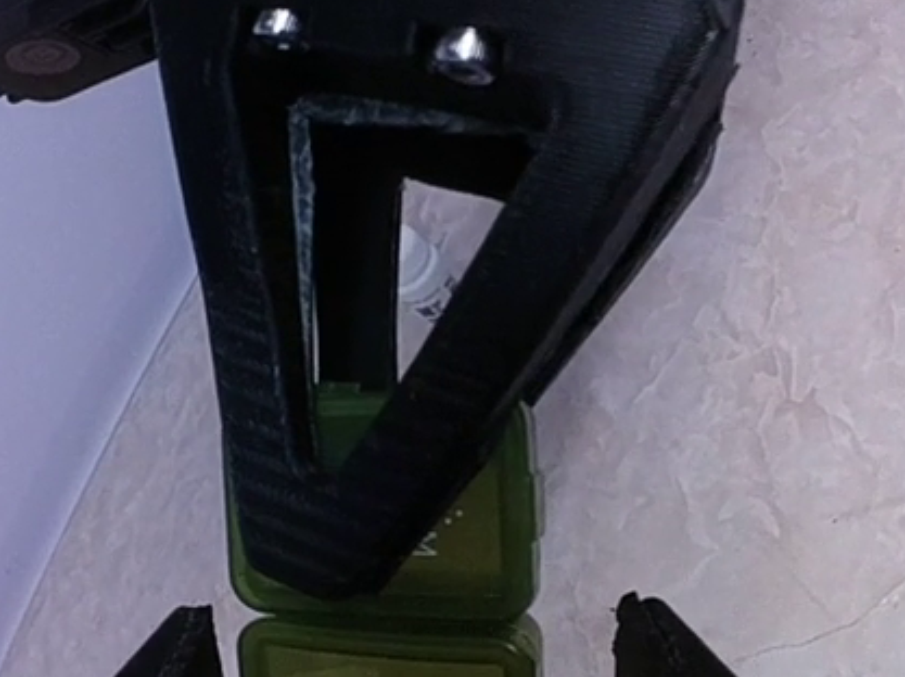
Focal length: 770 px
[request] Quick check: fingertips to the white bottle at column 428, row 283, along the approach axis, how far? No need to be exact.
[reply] Around 29 cm to go.
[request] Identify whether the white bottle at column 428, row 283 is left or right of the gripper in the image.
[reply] I'm going with right.
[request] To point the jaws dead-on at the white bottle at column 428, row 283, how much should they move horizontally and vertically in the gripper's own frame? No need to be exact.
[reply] Move 1 cm right and 10 cm down.
